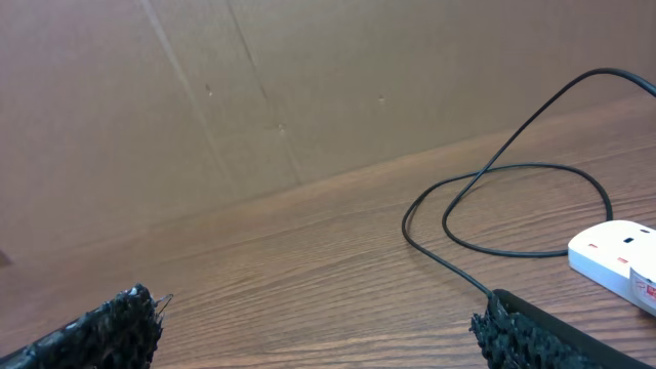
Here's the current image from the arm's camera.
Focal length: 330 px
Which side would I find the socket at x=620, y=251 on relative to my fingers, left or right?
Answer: Right.
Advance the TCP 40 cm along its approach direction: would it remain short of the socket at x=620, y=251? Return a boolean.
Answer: False
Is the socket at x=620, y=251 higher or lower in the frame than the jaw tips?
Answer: Higher.
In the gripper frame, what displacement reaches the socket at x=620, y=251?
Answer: Right by 23.3 cm; down by 8.6 cm; forward by 14.4 cm.
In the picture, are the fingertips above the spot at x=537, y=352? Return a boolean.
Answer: True.
